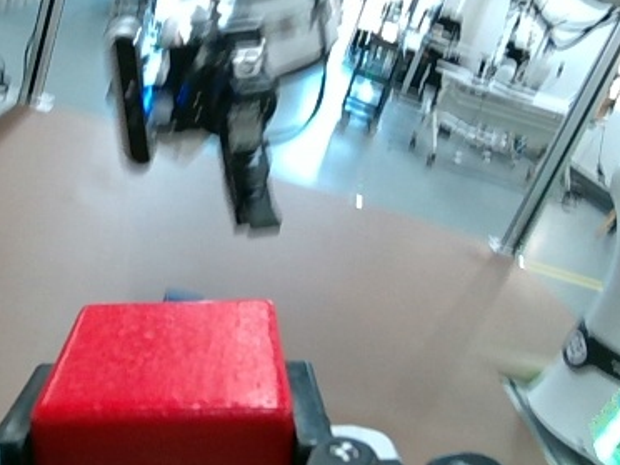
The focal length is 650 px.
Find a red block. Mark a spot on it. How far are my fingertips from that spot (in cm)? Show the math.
Where the fingertips would meet: at (174, 396), depth ≈ 16.4 cm
Red block: at (164, 429), depth ≈ 12.0 cm
Ahead = object depth - fingertip depth = 12.0 - 16.4 = -4.4 cm
Right of the fingertips ≈ 0.1 cm
Down from the fingertips ≈ -1.1 cm
Total distance = sqrt(ahead^2 + right^2 + down^2) = sqrt((-4.4)^2 + 0.1^2 + (-1.1)^2) = 4.5 cm
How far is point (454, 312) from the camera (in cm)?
116.8
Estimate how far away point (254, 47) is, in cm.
54.1
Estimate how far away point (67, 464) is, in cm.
12.2
